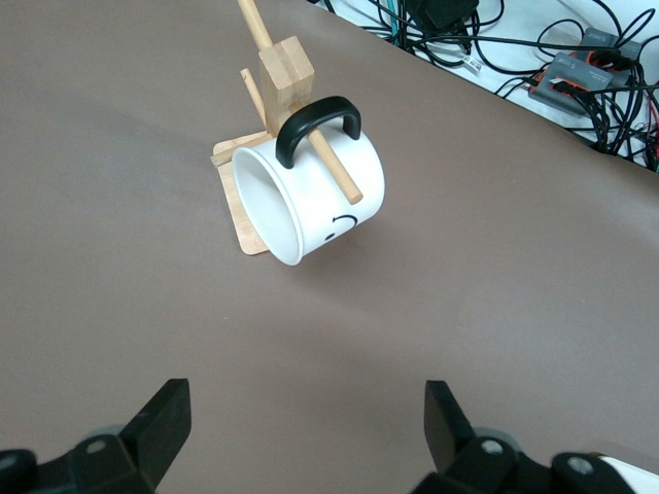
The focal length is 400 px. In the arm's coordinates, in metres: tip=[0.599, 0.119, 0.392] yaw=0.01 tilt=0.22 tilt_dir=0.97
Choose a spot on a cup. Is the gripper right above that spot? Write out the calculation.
Cup: pixel (318, 196)
Going straight down, the gripper lands at: (291, 321)
Gap right in the image ≈ 0.015 m
Gap up in the image ≈ 0.109 m
Image right, in the arm's axes = (cos(yaw), sin(yaw)) = (cos(0.01), sin(0.01)) = (1.000, 0.010)
Image up, in the arm's axes = (-sin(yaw), cos(yaw)) = (-0.010, 1.000)
Move = gap right * image right + gap up * image up = 0.015 * (1.000, 0.010) + 0.109 * (-0.010, 1.000) = (0.014, 0.109) m
Target = tip + move = (0.599, 0.119) + (0.014, 0.109) = (0.613, 0.228) m
Distance to move = sqrt(0.014^2 + 0.109^2) = 0.110 m
Lined up (within 0.02 m)? 0.110 >= 0.02, so no
